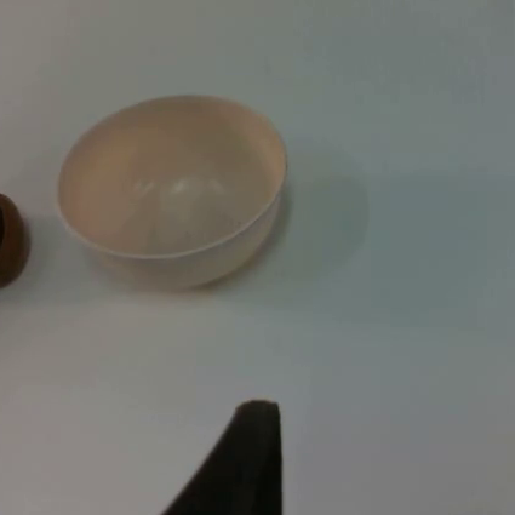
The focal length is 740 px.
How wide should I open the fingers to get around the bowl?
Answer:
0.14 m.
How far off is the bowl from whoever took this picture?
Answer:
0.54 m.
